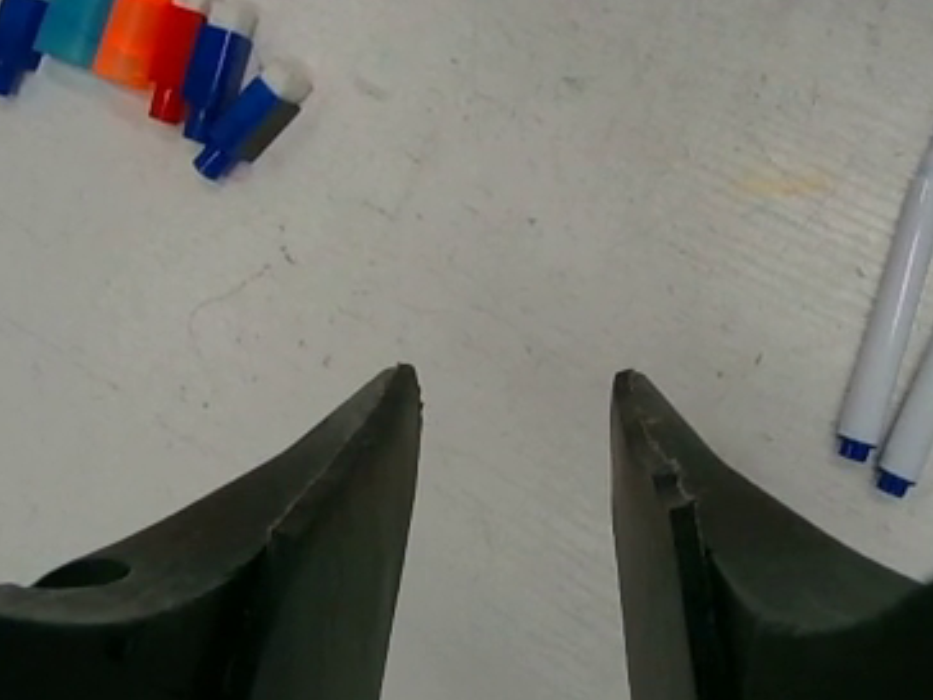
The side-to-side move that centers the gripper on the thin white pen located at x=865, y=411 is 83 millimeters to the right.
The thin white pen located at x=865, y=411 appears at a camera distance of 248 millimeters.
